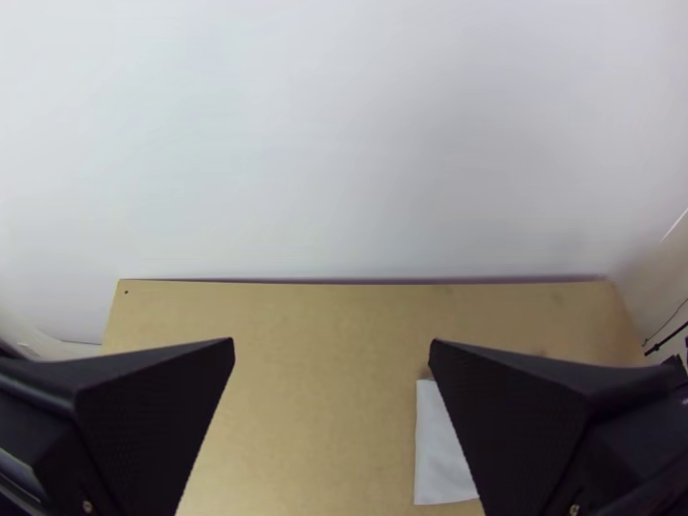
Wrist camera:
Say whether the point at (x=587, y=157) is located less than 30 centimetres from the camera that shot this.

No.

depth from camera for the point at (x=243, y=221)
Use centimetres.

44.1 centimetres.

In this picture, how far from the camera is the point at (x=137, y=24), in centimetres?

20.5 centimetres.

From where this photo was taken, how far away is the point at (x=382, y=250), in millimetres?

536 millimetres.

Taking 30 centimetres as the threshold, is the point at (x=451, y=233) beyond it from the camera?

Yes.

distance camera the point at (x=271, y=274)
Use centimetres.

54.9 centimetres.

